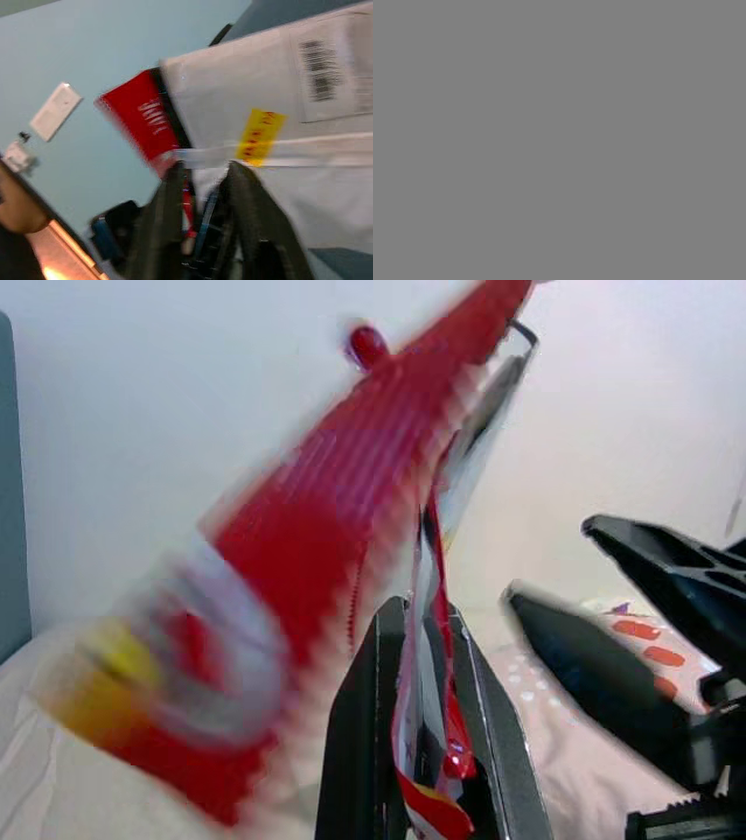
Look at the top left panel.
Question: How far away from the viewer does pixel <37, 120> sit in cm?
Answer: ~71.2cm.

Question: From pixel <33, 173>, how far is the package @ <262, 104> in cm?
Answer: ~80.3cm.

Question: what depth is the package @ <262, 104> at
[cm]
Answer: ~11.6cm.

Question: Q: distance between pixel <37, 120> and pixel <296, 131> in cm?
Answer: ~78.7cm.

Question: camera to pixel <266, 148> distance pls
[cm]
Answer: ~11.5cm.

